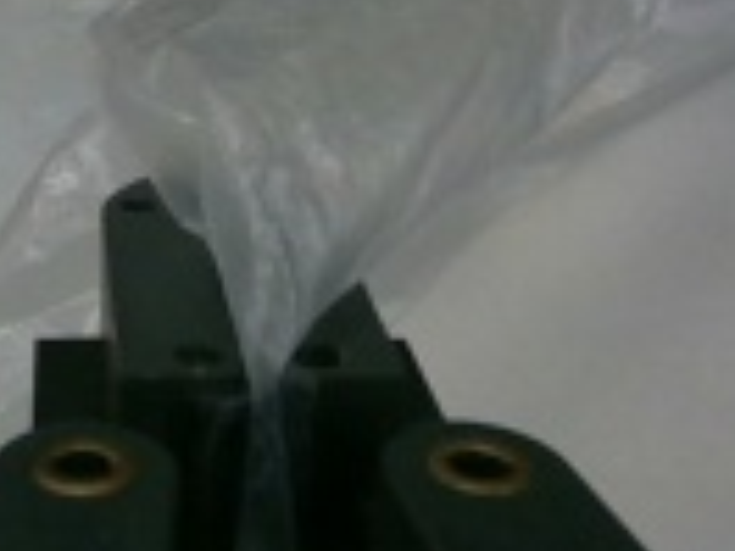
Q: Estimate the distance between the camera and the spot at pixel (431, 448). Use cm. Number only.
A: 7.6
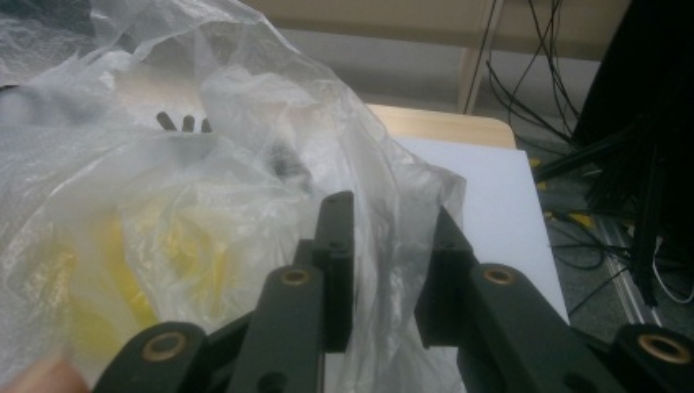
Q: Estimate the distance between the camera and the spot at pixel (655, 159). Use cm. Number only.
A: 101.8
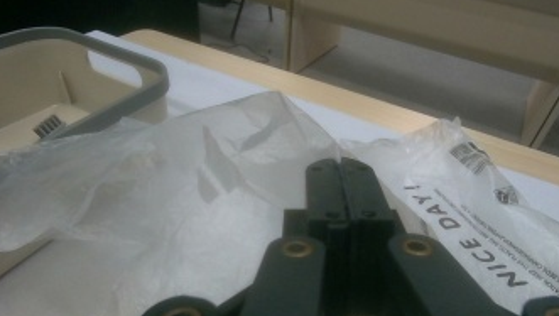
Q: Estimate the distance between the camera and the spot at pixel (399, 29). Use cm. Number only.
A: 155.1
